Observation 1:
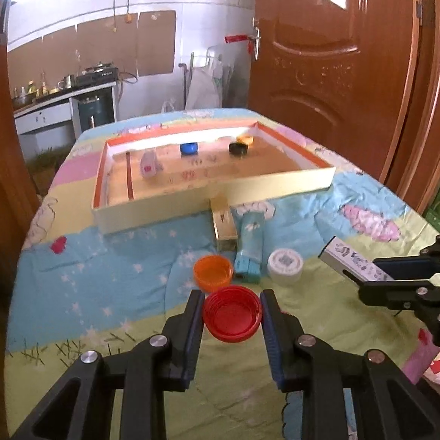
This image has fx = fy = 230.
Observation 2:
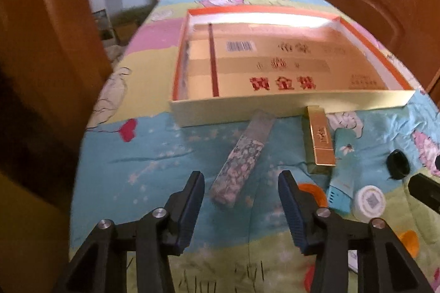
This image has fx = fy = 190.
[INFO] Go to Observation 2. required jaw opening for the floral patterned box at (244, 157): 0.8 inches.
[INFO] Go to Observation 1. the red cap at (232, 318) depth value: 4.5 inches.
